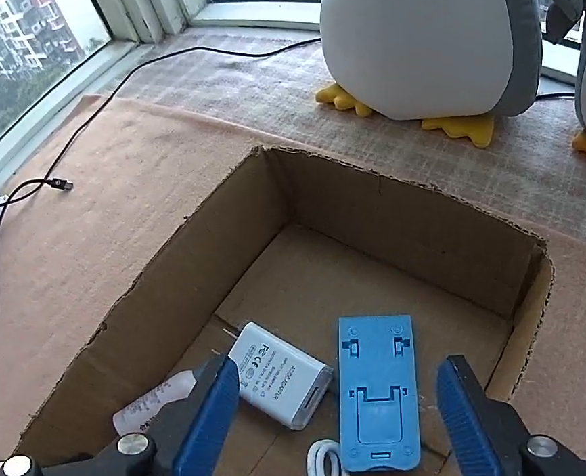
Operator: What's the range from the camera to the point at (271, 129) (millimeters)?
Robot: Approximately 349 millimeters.
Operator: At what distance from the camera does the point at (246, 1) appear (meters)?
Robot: The camera is 0.505 meters from the point at (246, 1).
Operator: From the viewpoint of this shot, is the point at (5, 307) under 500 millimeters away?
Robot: yes
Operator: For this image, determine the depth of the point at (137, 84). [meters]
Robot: 0.486 meters, roughly.
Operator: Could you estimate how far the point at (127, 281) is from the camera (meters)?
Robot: Roughly 0.287 meters.
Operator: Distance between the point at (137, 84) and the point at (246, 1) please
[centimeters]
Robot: Roughly 18.5 centimeters.
